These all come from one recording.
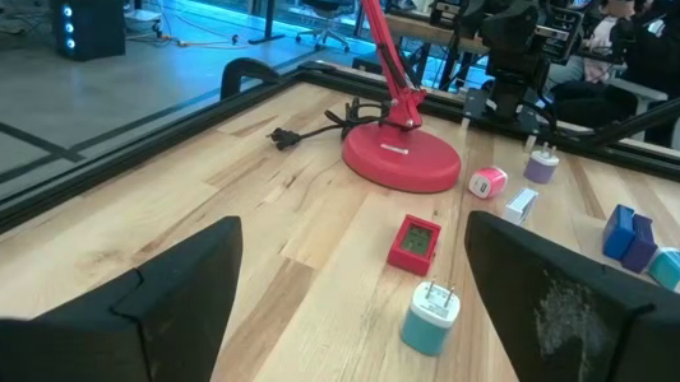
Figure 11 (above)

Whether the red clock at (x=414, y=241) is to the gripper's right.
yes

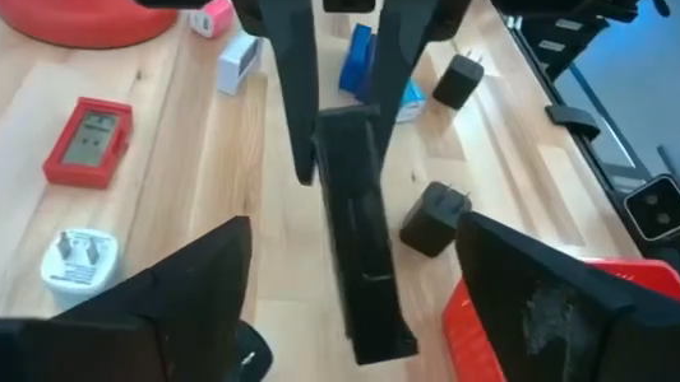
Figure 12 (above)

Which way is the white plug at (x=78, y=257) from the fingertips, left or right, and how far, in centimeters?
left 12.6

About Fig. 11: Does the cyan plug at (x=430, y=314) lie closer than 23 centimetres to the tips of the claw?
yes

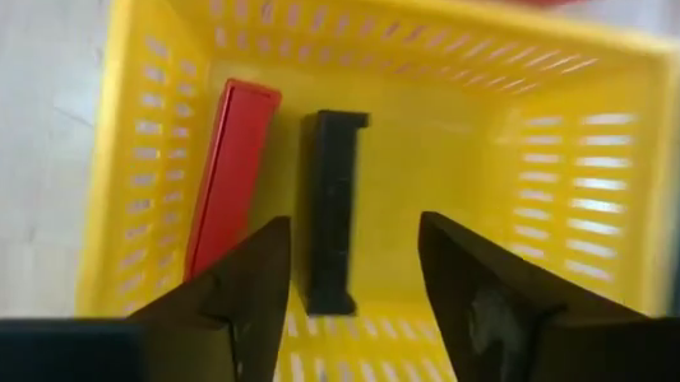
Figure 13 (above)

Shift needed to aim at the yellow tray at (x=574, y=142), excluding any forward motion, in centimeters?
right 7.7 / up 1.2

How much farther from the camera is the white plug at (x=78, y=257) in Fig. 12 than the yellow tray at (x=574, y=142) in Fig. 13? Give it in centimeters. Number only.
5.4

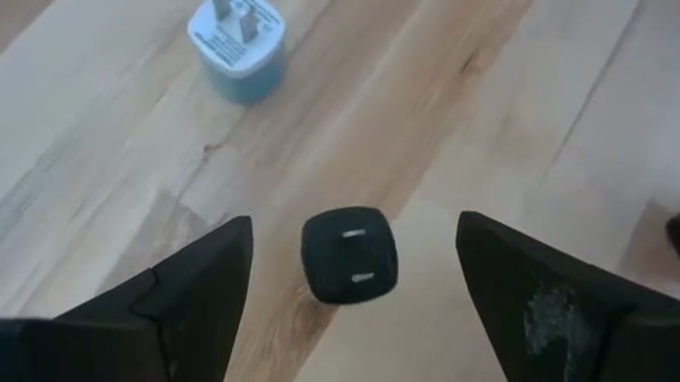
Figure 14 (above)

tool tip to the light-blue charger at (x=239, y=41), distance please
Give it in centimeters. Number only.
7.9

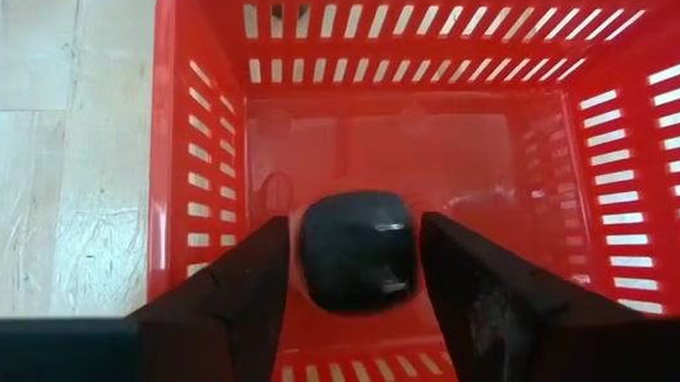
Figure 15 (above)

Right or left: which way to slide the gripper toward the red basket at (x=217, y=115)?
left

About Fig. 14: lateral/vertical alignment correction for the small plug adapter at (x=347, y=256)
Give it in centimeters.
left 0.2 / down 1.6

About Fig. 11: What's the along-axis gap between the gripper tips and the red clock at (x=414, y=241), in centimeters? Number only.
22.4

